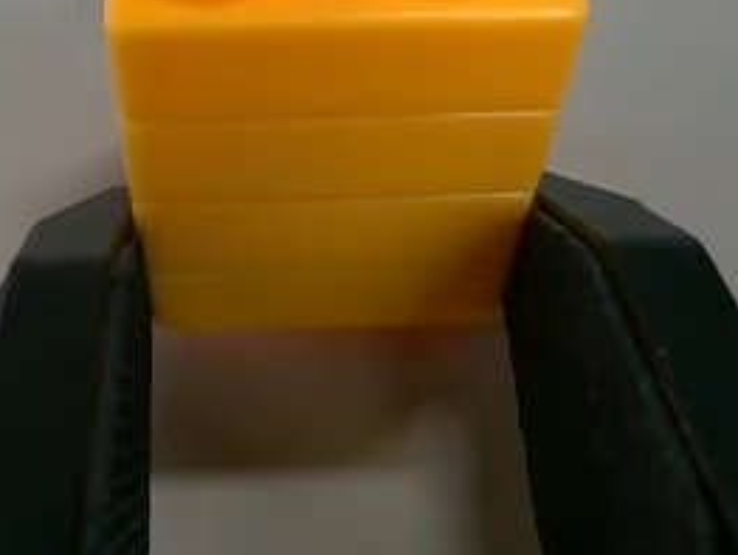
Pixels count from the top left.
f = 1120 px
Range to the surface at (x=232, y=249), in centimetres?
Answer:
about 8.9 cm
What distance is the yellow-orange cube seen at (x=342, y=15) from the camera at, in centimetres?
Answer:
about 7.2 cm
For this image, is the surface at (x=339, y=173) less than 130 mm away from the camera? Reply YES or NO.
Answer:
YES
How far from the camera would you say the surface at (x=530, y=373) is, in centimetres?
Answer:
about 9.4 cm
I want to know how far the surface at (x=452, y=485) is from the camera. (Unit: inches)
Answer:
about 3.7 in
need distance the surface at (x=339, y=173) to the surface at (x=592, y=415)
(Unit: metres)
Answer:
about 0.024 m
